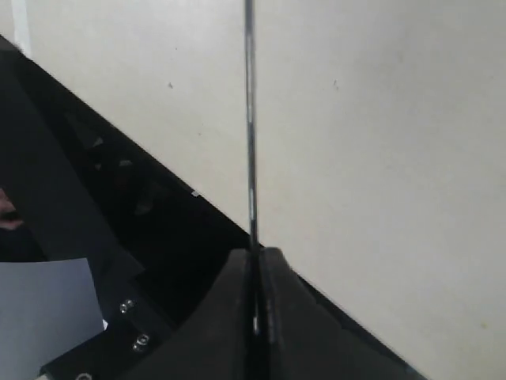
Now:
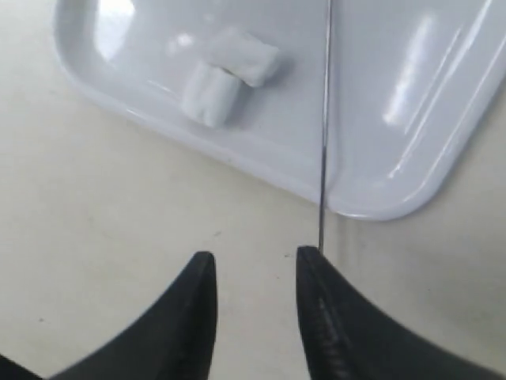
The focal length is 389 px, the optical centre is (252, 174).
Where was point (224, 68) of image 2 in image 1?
out of view
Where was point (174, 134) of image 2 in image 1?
out of view
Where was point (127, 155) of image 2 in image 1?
out of view
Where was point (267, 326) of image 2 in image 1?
[452, 76]
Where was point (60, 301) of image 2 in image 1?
[199, 62]
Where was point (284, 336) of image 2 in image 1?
[475, 90]
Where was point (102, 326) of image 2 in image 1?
[237, 92]
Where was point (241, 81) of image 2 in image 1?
out of view
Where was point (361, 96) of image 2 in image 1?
out of view
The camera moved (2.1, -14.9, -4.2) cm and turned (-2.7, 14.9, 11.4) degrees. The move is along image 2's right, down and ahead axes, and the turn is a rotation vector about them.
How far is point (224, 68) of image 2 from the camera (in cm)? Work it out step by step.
Same point in image 1: out of view, so can't triangulate
Estimated depth ~ 18.4 cm
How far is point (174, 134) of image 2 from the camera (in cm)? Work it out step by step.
Same point in image 1: out of view, so can't triangulate
Estimated depth ~ 19.7 cm
